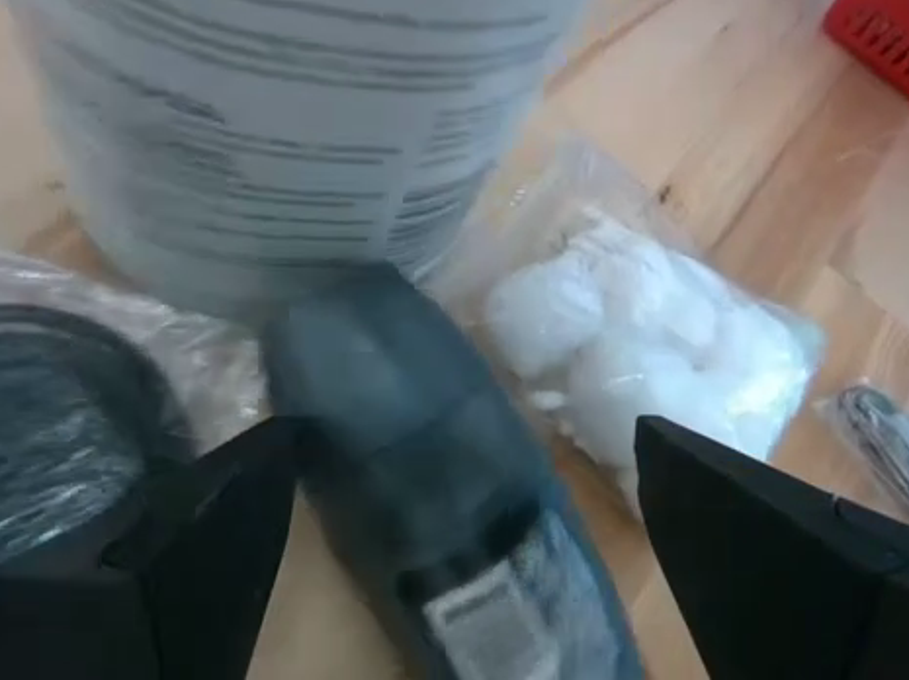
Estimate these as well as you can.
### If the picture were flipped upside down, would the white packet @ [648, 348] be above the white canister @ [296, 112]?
Yes

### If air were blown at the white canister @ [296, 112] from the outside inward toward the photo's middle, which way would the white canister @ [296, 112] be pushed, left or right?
Right

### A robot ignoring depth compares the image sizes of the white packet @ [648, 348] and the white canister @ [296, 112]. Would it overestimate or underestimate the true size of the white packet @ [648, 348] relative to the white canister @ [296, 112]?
Underestimate

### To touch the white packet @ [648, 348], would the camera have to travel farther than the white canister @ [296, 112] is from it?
Yes

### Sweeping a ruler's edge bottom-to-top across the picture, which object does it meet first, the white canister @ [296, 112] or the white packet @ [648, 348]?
The white packet

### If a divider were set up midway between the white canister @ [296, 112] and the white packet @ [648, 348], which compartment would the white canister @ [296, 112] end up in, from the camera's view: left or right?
Left

